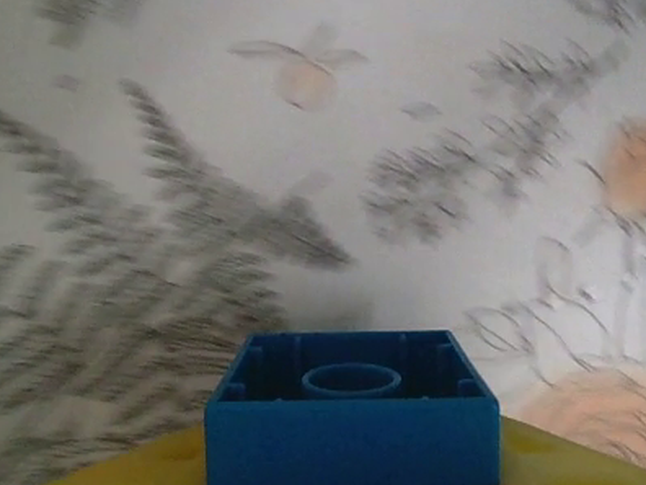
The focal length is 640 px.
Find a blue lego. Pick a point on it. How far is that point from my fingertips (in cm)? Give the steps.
Where the fingertips would meet: at (355, 452), depth ~ 9.4 cm
Blue lego: at (354, 443), depth ~ 6.7 cm
Forward = object depth - fingertip depth = 6.7 - 9.4 = -2.7 cm
Right of the fingertips ~ -0.1 cm
Down from the fingertips ~ -1.1 cm
Total distance = sqrt(forward**2 + right**2 + down**2) = sqrt((-2.7)**2 + (-0.1)**2 + (-1.1)**2) = 2.9 cm
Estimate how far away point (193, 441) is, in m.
0.085
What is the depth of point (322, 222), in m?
0.113
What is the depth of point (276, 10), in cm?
11.4
